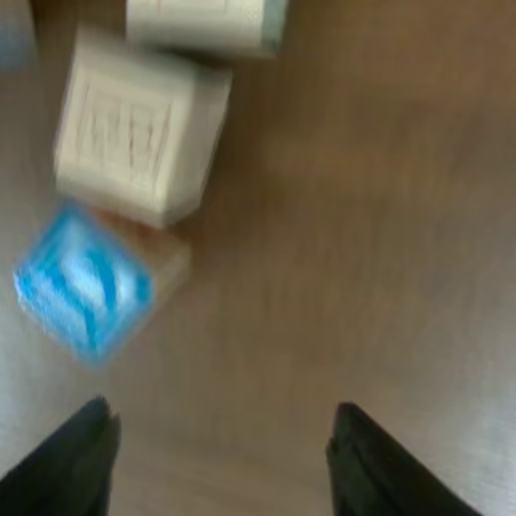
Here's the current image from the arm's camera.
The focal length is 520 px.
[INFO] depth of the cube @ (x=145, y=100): 114 mm
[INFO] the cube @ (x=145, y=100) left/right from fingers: 16 mm to the left
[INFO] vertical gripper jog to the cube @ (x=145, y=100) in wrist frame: 51 mm up
